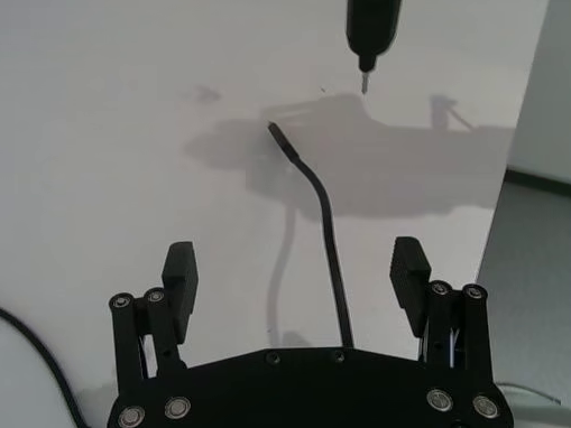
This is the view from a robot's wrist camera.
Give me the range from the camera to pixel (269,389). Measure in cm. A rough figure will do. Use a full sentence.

The image puts pixel (269,389) at a depth of 11 cm.

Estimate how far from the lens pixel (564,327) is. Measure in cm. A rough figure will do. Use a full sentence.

The depth of pixel (564,327) is 88 cm.

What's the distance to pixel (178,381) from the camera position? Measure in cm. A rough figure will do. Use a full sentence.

The image puts pixel (178,381) at a depth of 11 cm.

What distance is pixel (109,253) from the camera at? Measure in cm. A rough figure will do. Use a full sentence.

From the lens, pixel (109,253) is about 27 cm away.

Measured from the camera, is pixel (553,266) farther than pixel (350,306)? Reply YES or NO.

YES

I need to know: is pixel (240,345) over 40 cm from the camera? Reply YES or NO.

NO

